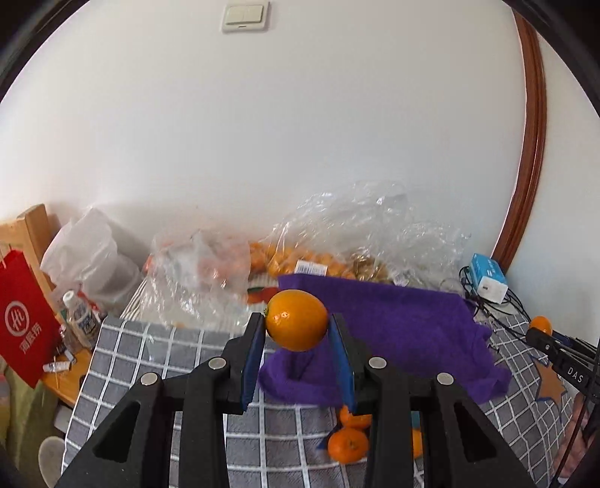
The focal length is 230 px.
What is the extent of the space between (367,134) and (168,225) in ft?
1.531

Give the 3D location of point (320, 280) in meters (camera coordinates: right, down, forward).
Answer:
(0.041, 0.034, 0.383)

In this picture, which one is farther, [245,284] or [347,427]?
[245,284]

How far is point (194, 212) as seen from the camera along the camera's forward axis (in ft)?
1.492

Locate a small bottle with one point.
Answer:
(80, 319)

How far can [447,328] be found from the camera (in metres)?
0.337

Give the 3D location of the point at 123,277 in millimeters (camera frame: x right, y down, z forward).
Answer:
(-390, 38, 414)

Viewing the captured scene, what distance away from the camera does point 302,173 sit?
42.8 centimetres

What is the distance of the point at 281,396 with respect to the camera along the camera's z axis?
0.229m

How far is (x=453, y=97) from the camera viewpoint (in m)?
0.327

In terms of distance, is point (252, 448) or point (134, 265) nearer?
point (252, 448)

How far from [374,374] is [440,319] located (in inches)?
14.93

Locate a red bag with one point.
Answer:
[22, 330]

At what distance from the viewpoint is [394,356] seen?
0.956ft

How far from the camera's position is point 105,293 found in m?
0.370

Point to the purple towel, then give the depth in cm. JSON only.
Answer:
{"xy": [394, 326], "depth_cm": 34.2}

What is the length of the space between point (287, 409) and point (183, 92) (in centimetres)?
54.6

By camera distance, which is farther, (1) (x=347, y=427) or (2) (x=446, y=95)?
(2) (x=446, y=95)

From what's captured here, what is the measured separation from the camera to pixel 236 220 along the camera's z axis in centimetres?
46.9

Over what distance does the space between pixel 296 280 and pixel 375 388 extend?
0.306 m
